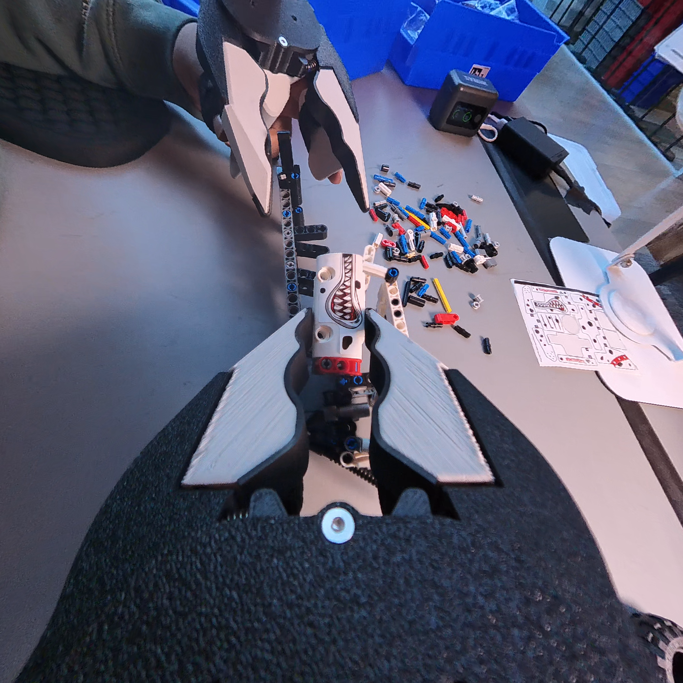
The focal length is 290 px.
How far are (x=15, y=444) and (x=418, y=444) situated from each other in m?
0.219

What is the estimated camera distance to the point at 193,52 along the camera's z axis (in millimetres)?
220

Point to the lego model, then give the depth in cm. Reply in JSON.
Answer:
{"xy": [338, 299], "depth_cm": 14.6}

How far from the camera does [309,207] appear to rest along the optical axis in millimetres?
297

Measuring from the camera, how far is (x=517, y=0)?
1.739 ft

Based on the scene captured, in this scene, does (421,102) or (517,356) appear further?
(421,102)

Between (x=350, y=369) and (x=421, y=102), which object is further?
(x=421, y=102)

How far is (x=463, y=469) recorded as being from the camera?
2.57 inches

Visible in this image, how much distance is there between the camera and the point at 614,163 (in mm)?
2448

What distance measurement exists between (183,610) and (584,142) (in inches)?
144.38

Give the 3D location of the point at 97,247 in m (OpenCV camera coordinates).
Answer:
(-0.187, -0.072, 0.219)

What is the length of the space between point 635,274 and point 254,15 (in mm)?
524

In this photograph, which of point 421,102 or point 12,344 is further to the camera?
point 421,102

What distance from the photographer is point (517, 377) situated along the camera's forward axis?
10.69 inches

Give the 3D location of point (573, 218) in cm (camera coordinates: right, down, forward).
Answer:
(35.0, -18.5, 43.2)

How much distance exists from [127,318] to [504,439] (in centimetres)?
23.6

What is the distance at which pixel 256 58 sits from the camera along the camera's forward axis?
195mm

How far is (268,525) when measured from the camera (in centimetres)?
5.2
